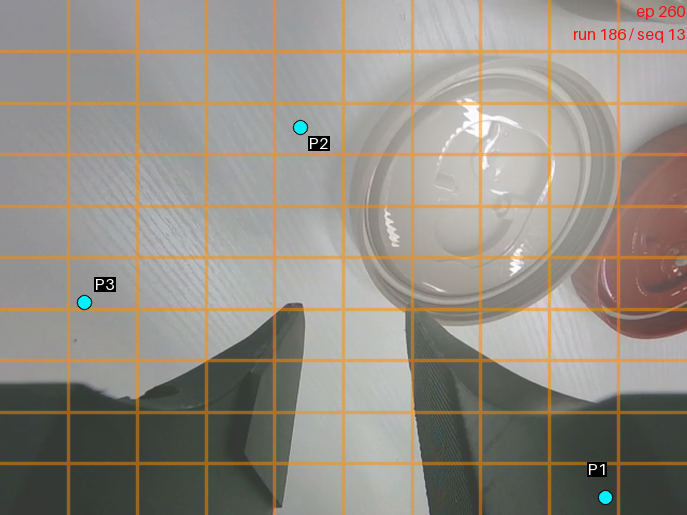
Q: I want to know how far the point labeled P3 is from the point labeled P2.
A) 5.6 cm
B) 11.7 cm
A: B) 11.7 cm
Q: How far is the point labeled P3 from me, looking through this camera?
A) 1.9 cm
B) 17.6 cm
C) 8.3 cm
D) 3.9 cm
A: B) 17.6 cm
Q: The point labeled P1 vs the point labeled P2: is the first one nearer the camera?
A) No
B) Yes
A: B) Yes
